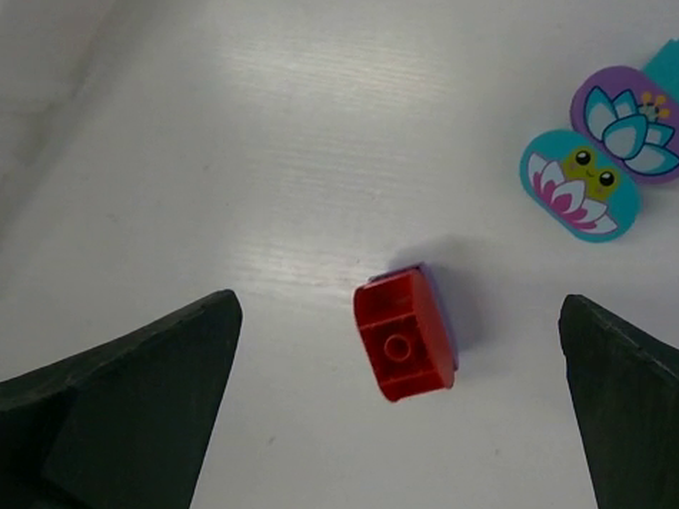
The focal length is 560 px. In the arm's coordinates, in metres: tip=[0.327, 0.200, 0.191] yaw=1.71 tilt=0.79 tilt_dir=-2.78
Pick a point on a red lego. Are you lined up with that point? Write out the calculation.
Red lego: at (398, 315)
Spot straight below the gripper: (480, 237)
Error right in the image ≈ -0.031 m
Error up in the image ≈ -0.032 m
Image right, in the arm's axes = (cos(yaw), sin(yaw)) = (cos(1.71), sin(1.71)) = (-0.139, 0.990)
Image up, in the arm's axes = (-sin(yaw), cos(yaw)) = (-0.990, -0.139)
Move = error right × image right + error up × image up = -0.031 × (-0.139, 0.990) + (-0.032) × (-0.990, -0.139) = (0.036, -0.026) m
New position = tip + move = (0.327, 0.200) + (0.036, -0.026) = (0.363, 0.174) m
Length of the move = √(0.036² + (-0.026)²) = 0.044 m
Lined up (within 0.02 m)? 0.044 ≥ 0.02, so no
